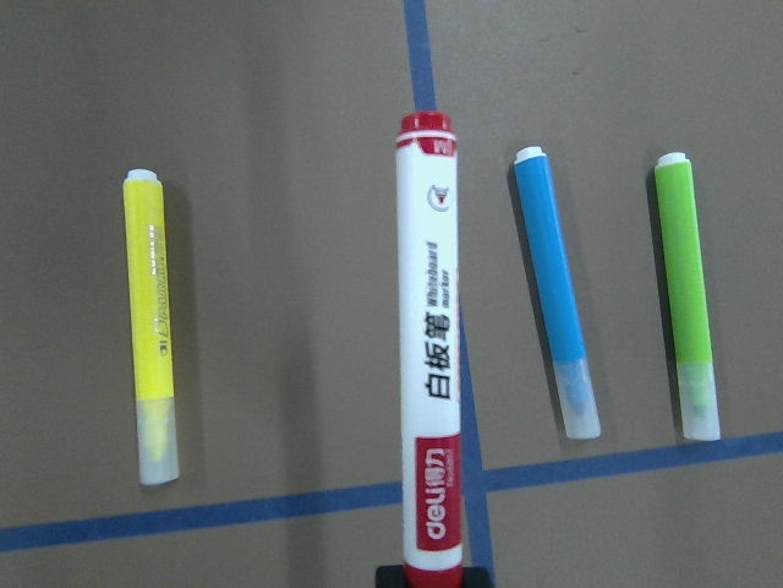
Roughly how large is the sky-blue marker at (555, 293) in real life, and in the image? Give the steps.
Physical span ~ 13.5 cm
Opposite edges: (527, 147), (584, 438)
Span in pixels = sqrt((584 - 527)**2 + (438 - 147)**2) = 297 px
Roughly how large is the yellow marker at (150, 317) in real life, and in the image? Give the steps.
Physical span ~ 13.6 cm
Opposite edges: (142, 169), (159, 484)
Span in pixels = sqrt((159 - 142)**2 + (484 - 169)**2) = 315 px
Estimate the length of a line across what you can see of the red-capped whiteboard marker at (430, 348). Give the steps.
Physical span ~ 1.4 cm
Opposite edges: (401, 349), (459, 348)
Span in pixels = sqrt((459 - 401)**2 + (349 - 348)**2) = 58 px
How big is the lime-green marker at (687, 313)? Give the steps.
Physical span ~ 13.4 cm
Opposite edges: (670, 153), (702, 440)
Span in pixels = sqrt((702 - 670)**2 + (440 - 153)**2) = 289 px
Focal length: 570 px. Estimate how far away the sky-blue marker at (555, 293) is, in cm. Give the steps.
Depth = focal length * physical span / span in pixels = 570 * 13.5 / 297 = 25.9 cm
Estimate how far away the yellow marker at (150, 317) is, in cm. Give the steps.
Depth = focal length * physical span / span in pixels = 570 * 13.6 / 315 = 24.6 cm
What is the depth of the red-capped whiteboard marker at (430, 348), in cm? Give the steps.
Depth = focal length * physical span / span in pixels = 570 * 1.4 / 58 = 13.8 cm
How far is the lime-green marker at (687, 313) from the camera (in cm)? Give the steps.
Depth = focal length * physical span / span in pixels = 570 * 13.4 / 289 = 26.4 cm
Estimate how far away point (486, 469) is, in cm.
26.2
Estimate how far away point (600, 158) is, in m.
0.272
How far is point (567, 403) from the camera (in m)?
0.258
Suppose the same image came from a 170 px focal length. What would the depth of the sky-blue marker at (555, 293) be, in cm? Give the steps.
Depth = focal length * physical span / span in pixels = 170 * 13.5 / 297 = 7.7 cm
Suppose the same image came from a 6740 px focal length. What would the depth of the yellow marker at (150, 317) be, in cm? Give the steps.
Depth = focal length * physical span / span in pixels = 6740 * 13.6 / 315 = 291.0 cm
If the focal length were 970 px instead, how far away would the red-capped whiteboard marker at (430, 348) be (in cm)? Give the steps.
Depth = focal length * physical span / span in pixels = 970 * 1.4 / 58 = 23.4 cm
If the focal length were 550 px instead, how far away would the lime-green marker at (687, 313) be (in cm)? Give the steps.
Depth = focal length * physical span / span in pixels = 550 * 13.4 / 289 = 25.5 cm
